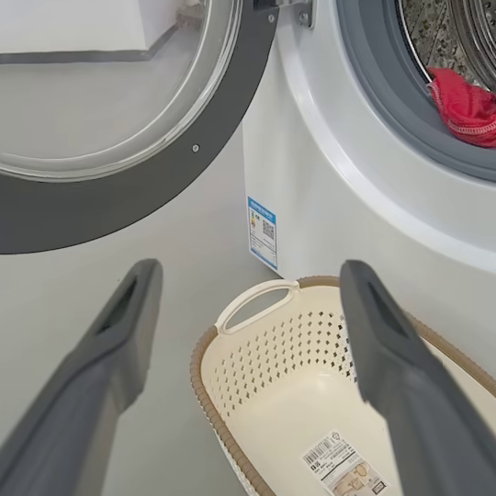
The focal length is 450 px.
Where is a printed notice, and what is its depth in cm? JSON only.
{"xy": [332, 460], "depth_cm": 51.8}
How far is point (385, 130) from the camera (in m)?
0.469
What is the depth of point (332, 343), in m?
0.590
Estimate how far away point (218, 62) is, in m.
0.453
